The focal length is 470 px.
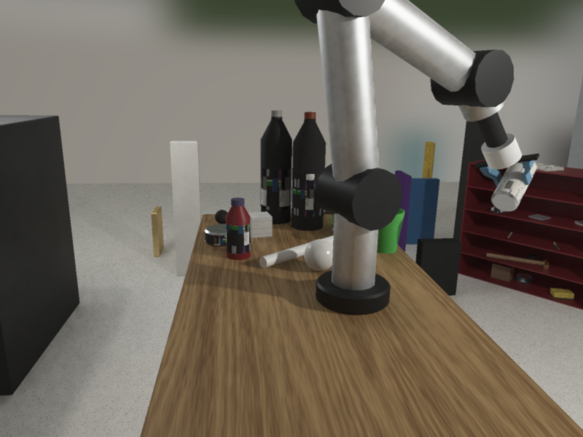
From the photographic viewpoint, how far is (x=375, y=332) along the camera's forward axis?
2.469ft

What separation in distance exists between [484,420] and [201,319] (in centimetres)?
44.6

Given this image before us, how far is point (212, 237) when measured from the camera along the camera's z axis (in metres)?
1.133

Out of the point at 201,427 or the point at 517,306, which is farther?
the point at 517,306

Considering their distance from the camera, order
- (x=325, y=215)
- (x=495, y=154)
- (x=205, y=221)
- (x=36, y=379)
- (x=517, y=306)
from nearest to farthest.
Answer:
1. (x=495, y=154)
2. (x=205, y=221)
3. (x=325, y=215)
4. (x=36, y=379)
5. (x=517, y=306)

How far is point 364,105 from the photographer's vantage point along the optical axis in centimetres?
73.2

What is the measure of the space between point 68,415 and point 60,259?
831 mm

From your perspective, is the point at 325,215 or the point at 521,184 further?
the point at 325,215

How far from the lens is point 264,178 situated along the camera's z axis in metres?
1.314

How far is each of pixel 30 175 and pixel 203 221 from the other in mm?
1038

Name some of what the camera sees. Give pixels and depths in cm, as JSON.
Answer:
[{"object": "ball", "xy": [319, 255], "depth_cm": 96.4}, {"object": "bottle", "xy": [276, 170], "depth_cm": 129.4}]

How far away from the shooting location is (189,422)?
0.545 meters

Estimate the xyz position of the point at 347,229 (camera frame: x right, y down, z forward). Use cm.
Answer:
(9.4, 1.8, 79.9)

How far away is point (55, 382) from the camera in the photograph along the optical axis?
1858 mm

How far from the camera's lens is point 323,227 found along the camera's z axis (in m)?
1.311

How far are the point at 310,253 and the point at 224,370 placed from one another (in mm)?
377

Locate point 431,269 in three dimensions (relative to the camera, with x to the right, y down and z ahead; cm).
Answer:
(77.9, 28.3, 264.2)

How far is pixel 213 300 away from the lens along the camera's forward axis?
33.66 inches
